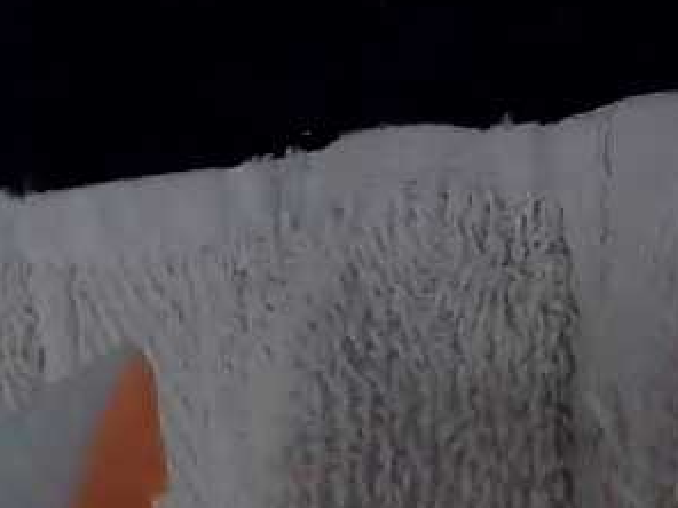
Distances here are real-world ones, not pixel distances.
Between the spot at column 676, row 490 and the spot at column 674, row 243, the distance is 2.5 cm.
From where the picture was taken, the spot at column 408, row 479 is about 13.2 cm away.
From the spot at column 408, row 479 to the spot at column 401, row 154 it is 3.4 cm.
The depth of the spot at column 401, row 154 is 13.2 cm.
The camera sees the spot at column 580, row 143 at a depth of 12.3 cm.
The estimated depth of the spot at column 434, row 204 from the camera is 13.0 cm.
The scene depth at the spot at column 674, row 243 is 12.0 cm.
